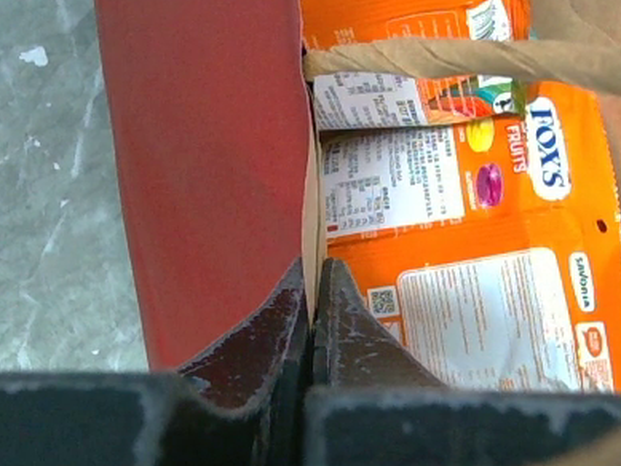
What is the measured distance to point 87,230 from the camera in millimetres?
354

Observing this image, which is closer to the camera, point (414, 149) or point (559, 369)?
point (559, 369)

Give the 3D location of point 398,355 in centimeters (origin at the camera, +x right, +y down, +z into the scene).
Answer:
(1.2, 1.7, 8.9)

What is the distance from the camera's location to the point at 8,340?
1.132ft

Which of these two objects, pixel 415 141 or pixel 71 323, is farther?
pixel 71 323

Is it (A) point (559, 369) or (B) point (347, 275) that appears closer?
(B) point (347, 275)

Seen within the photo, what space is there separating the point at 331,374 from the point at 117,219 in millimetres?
299

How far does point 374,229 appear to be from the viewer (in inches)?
10.00

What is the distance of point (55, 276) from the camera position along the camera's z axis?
35.1cm

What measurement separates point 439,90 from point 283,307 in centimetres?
14.2

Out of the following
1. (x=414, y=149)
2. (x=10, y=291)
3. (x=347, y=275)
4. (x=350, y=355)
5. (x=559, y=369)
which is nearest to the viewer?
(x=350, y=355)

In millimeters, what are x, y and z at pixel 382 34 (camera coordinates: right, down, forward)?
(25, -68, 211)

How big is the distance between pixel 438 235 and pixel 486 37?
0.254 ft

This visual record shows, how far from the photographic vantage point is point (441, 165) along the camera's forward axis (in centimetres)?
25.0

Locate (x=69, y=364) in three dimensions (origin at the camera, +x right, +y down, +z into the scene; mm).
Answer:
(-131, 71, 352)

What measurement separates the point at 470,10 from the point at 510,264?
0.094 meters

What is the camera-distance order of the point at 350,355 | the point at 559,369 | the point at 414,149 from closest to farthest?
the point at 350,355, the point at 559,369, the point at 414,149

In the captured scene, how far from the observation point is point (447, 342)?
0.769 ft

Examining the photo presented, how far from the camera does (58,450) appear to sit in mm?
34

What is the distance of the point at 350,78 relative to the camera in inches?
8.74

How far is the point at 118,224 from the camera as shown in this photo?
0.359m

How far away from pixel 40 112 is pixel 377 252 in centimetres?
21.4

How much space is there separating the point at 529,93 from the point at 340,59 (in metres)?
0.083
